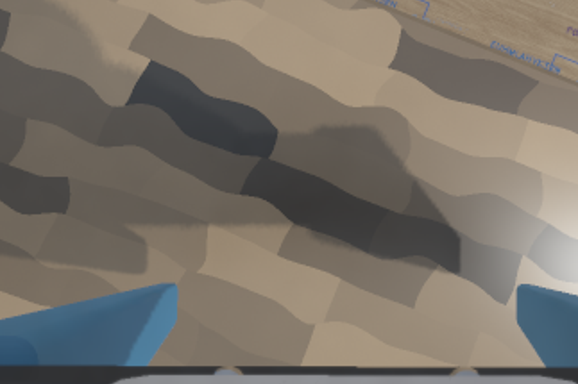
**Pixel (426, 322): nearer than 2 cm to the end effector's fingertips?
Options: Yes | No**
No

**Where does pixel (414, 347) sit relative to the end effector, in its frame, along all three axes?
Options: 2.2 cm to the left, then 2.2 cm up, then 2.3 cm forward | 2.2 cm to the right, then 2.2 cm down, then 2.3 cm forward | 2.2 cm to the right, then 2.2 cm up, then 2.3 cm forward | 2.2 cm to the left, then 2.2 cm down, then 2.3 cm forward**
2.2 cm to the right, then 2.2 cm down, then 2.3 cm forward

